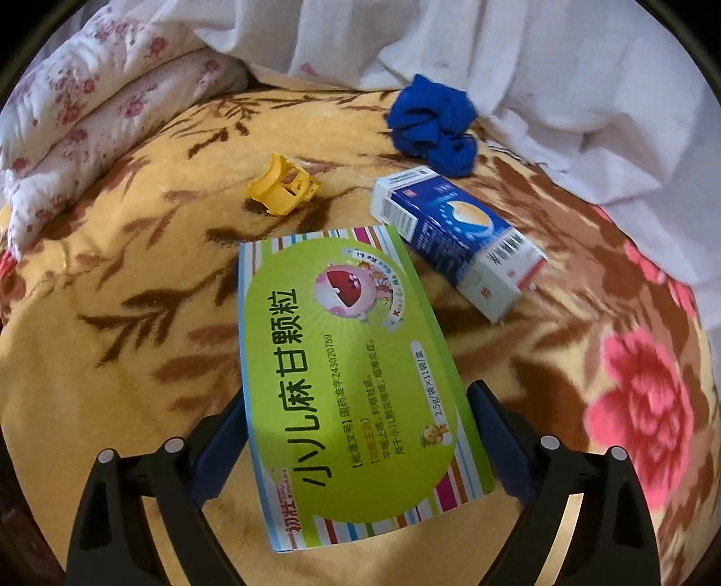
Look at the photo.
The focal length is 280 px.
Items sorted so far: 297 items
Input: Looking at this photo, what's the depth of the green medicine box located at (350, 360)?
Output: 10 centimeters
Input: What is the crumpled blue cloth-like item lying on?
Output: The patterned blanket
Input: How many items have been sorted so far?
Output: 297 items
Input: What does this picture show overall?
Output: A two-fingered gripper is at a green box on a patterned blanket, with a few small items and white fabric behind.
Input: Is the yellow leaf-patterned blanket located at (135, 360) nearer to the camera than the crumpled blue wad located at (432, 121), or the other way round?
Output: the yellow leaf-patterned blanket
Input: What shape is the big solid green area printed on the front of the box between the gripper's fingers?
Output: A rounded oval
